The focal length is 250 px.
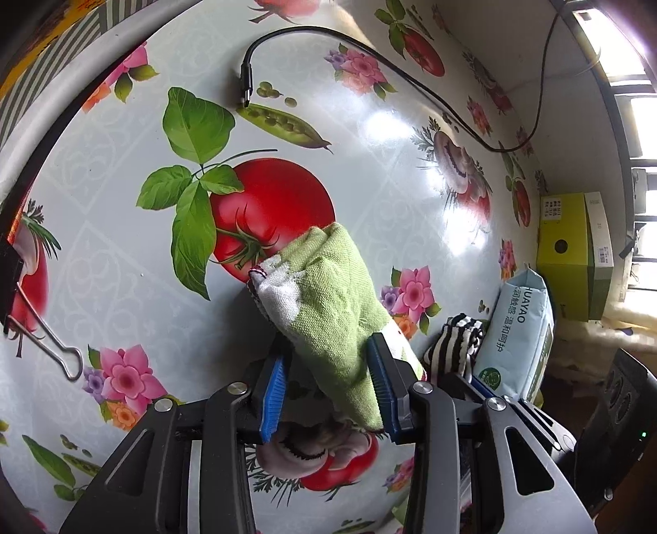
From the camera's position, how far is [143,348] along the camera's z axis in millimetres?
96

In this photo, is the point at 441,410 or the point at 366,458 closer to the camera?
the point at 441,410

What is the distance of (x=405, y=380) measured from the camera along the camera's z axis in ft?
0.274

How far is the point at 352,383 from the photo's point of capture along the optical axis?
0.351 feet

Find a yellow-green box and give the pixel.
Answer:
(571, 255)

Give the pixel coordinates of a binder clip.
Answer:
(41, 337)

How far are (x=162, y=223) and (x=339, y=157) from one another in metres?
0.103

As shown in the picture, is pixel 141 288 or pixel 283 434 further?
pixel 283 434

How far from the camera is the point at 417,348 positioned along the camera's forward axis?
6.82 inches

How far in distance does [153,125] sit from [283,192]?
8.2cm

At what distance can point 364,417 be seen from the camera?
11.2 cm

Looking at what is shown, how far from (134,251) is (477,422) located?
15.6cm

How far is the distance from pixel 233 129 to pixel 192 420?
13.1 cm

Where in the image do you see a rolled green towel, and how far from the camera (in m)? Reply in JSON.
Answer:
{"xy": [333, 296], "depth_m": 0.096}

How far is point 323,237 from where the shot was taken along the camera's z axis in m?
0.108

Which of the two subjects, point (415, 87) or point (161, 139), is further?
point (415, 87)

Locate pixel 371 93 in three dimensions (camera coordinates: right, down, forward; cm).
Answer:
(3.2, -13.1, 14.6)

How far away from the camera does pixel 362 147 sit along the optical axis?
14.4 cm

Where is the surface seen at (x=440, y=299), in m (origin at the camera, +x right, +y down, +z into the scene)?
(0.088, 0.019, 0.181)

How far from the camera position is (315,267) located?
0.311 ft
